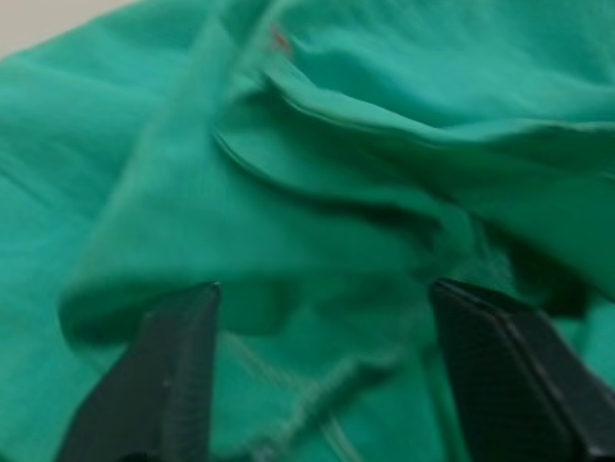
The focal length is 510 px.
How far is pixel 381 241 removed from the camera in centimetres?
11.4

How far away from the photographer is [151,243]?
9.7cm

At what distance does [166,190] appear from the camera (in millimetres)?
102

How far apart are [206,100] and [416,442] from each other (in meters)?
0.084

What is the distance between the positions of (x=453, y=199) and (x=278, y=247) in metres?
0.040

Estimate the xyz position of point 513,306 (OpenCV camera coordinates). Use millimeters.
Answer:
(32, 12, 80)

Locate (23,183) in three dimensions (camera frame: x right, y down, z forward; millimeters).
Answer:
(-68, -11, 116)

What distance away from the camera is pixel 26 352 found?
0.096 meters

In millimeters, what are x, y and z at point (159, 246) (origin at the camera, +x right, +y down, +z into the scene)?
(-29, 3, 97)

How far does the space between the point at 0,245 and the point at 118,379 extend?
0.066 metres

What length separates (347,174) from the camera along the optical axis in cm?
11.0

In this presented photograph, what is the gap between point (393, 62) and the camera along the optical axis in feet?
0.387

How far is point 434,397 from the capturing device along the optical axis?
0.101 metres

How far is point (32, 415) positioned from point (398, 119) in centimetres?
9.0

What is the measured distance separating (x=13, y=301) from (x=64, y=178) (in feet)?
0.105

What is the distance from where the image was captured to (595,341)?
10.4 cm

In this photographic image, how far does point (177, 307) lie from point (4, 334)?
0.048 m

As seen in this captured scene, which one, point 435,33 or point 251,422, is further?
point 435,33

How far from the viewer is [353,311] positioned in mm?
111
